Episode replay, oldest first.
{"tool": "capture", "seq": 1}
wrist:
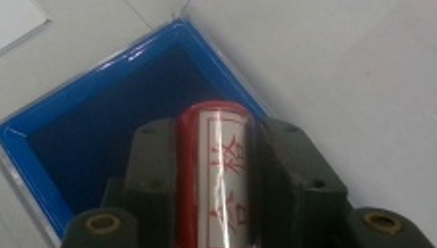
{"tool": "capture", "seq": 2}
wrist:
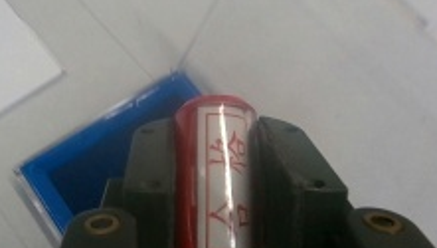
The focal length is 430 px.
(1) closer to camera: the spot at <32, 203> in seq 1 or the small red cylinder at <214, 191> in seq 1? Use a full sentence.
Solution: From the camera's viewpoint, the closer of the spot at <32, 203> in seq 1 and the small red cylinder at <214, 191> in seq 1 is the small red cylinder at <214, 191> in seq 1.
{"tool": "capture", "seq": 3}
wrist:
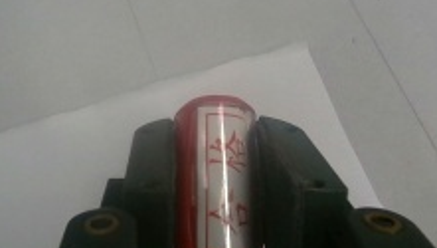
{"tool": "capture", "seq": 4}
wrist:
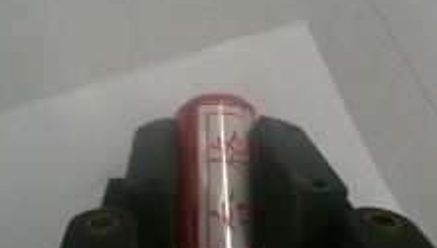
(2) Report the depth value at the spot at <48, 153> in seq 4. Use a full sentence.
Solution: Looking through the camera, the spot at <48, 153> in seq 4 is about 5.4 inches away.
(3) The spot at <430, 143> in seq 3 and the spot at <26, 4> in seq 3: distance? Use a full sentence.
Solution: Between the spot at <430, 143> in seq 3 and the spot at <26, 4> in seq 3, the distance is 6.7 inches.
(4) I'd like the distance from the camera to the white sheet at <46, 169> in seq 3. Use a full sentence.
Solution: The camera sees the white sheet at <46, 169> in seq 3 at a depth of 5.8 inches.
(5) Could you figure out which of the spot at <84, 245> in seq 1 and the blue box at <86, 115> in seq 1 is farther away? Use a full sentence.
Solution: Of the spot at <84, 245> in seq 1 and the blue box at <86, 115> in seq 1, the one sitting further away is the blue box at <86, 115> in seq 1.
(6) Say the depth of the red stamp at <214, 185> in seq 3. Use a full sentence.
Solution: Looking through the camera, the red stamp at <214, 185> in seq 3 is about 3.7 inches away.
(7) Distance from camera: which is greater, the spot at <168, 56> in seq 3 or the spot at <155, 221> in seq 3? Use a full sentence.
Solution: Comparing the spot at <168, 56> in seq 3 with the spot at <155, 221> in seq 3, the object at greater depth is the spot at <168, 56> in seq 3.
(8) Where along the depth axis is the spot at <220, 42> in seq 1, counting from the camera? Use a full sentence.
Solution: The camera sees the spot at <220, 42> in seq 1 at a depth of 7.2 inches.
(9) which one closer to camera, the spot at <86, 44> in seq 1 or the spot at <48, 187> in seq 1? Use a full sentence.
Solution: Checking the spot at <86, 44> in seq 1 against the spot at <48, 187> in seq 1, the one with less depth is the spot at <48, 187> in seq 1.
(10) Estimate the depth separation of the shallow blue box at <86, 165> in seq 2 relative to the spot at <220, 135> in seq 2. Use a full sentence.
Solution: With the spot at <220, 135> in seq 2 set to zero depth, the shallow blue box at <86, 165> in seq 2 sits at 2.8 inches.
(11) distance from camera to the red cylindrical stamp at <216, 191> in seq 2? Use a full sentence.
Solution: The distance from the camera to the red cylindrical stamp at <216, 191> in seq 2 is 3.7 inches.
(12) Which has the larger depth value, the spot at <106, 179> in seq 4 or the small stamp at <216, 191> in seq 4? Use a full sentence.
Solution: Ranking the spot at <106, 179> in seq 4 and the small stamp at <216, 191> in seq 4 by depth, the farther comes out as the spot at <106, 179> in seq 4.
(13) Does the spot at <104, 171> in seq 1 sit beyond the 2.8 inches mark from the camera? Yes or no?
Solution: yes
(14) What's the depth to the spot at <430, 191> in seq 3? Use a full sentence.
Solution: The estimated depth of the spot at <430, 191> in seq 3 from the camera is 6.5 inches.
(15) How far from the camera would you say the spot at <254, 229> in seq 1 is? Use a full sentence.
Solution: As far as I can tell, the spot at <254, 229> in seq 1 is 3.7 inches from the camera.
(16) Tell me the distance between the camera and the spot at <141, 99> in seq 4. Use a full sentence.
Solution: From where the picture was taken, the spot at <141, 99> in seq 4 is about 5.8 inches away.
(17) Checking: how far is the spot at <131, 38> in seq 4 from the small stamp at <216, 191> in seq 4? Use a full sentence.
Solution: The direct distance between the spot at <131, 38> in seq 4 and the small stamp at <216, 191> in seq 4 works out to 3.4 inches.
